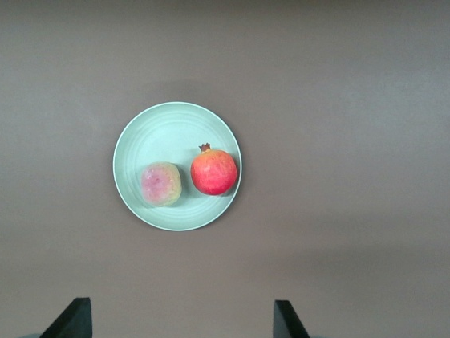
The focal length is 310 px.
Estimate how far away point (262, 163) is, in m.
0.564
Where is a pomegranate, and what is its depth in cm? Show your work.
Pixel: (213, 170)
Edge pixels: (192, 162), (234, 182)
Apparent span = sqrt((234 - 192)^2 + (182 - 162)^2) = 47 px
Physical span: about 7.6 cm
Depth = focal length * physical span / apparent span = 310 * 7.6 / 47 = 50.1 cm
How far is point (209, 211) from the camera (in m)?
0.560
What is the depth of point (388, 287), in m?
0.582
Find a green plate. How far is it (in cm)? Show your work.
Pixel: (167, 132)
Edge pixels: (177, 102), (177, 230)
Apparent span = 230 - 102 = 128 px
Physical span: about 22.7 cm
Depth = focal length * physical span / apparent span = 310 * 22.7 / 128 = 55.0 cm
